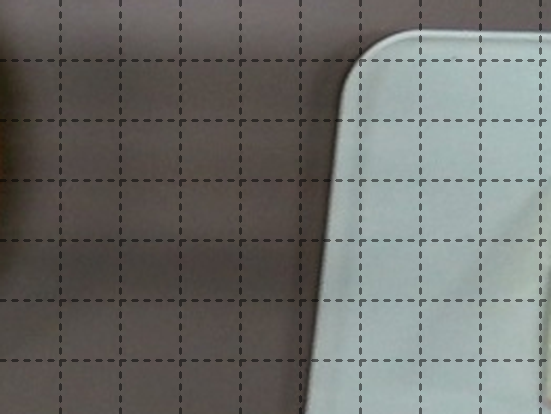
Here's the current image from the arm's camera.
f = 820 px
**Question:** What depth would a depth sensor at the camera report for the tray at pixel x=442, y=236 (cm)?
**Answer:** 45.8 centimeters.

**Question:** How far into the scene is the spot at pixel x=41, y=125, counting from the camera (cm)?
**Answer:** It's roughly 41.2 centimeters from the lens.

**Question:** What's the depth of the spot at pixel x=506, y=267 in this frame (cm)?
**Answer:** 46.8 centimeters from the camera.

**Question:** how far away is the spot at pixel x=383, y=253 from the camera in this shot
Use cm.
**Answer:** Somewhere near 45.7 centimeters.

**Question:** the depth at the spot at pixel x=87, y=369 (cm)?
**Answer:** 46.2 centimeters from the camera.

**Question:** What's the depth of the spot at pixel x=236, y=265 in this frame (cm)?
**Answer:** The camera is 45.1 centimeters from the spot at pixel x=236, y=265.

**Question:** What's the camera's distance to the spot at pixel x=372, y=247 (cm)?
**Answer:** Around 45.5 centimeters.

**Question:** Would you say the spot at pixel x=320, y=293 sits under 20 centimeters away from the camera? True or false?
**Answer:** False

